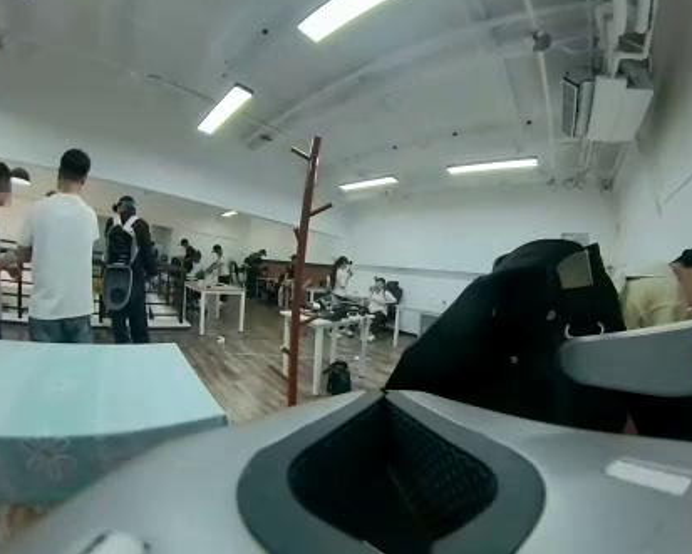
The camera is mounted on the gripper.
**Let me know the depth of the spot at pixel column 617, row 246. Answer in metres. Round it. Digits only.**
2.48

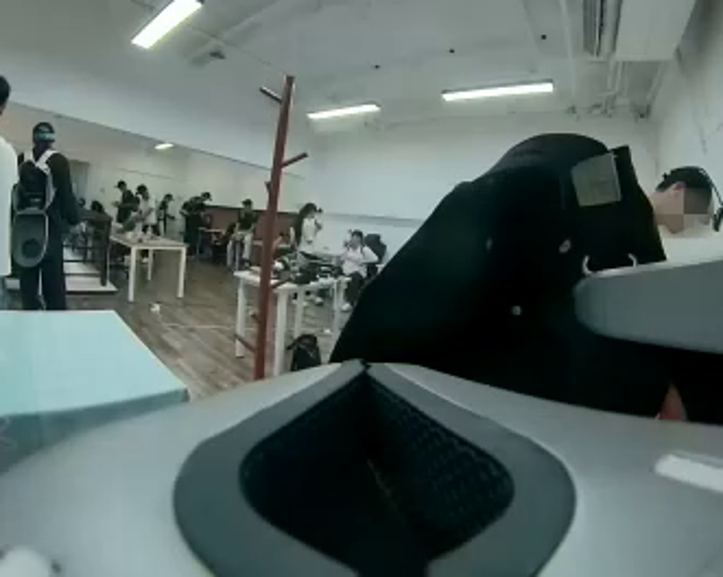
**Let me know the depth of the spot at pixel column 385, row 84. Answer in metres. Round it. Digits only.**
3.91

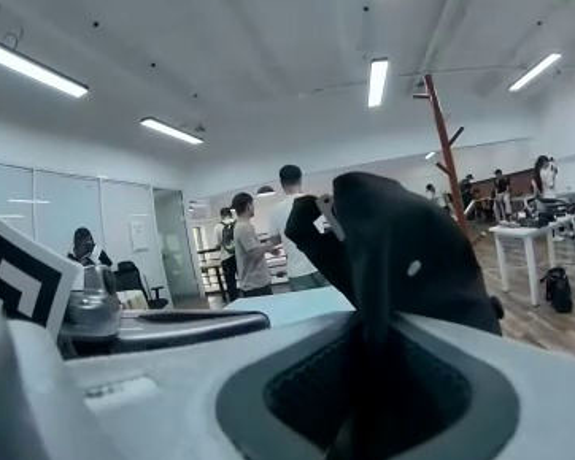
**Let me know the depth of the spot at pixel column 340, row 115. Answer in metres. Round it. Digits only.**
4.16

